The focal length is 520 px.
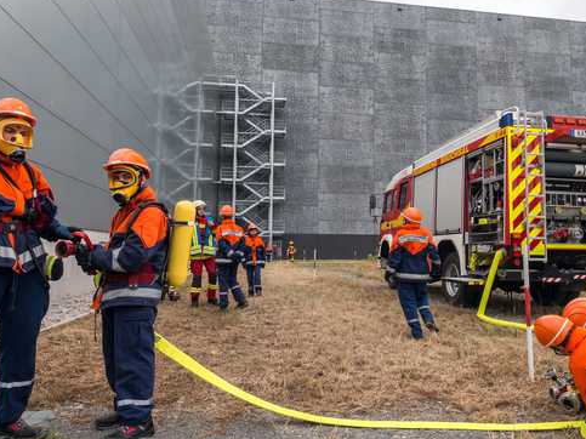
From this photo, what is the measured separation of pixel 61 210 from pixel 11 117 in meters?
6.23

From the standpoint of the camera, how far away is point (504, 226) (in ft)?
24.0

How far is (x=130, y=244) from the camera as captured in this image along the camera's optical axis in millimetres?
3019

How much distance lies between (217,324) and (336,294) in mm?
3982

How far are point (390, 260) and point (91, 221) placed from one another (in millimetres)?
6896

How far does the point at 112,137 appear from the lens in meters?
11.3

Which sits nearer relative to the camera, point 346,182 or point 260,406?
point 260,406

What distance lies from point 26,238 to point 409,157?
1065 inches

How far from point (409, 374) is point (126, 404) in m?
2.37

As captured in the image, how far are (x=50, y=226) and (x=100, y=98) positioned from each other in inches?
316

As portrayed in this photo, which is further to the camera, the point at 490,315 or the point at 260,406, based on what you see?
the point at 490,315

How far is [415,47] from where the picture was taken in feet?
96.3

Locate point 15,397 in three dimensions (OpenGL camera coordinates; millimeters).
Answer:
(-1591, -1009, -3082)

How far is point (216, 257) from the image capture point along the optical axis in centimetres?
805

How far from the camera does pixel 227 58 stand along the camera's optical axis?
92.8 feet

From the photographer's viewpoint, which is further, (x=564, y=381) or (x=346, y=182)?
(x=346, y=182)

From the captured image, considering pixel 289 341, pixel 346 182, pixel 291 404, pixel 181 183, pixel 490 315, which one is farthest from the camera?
pixel 346 182

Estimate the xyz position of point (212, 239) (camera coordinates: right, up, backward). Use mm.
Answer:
(-1367, -325, -8914)

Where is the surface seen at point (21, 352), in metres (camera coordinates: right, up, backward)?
(-1.57, -0.76, -3.10)

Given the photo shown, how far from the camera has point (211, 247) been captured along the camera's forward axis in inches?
341

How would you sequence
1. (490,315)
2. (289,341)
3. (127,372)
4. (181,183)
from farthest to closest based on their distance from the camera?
1. (181,183)
2. (490,315)
3. (289,341)
4. (127,372)

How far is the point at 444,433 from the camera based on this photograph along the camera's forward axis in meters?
3.19

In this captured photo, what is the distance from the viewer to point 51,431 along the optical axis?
317 centimetres
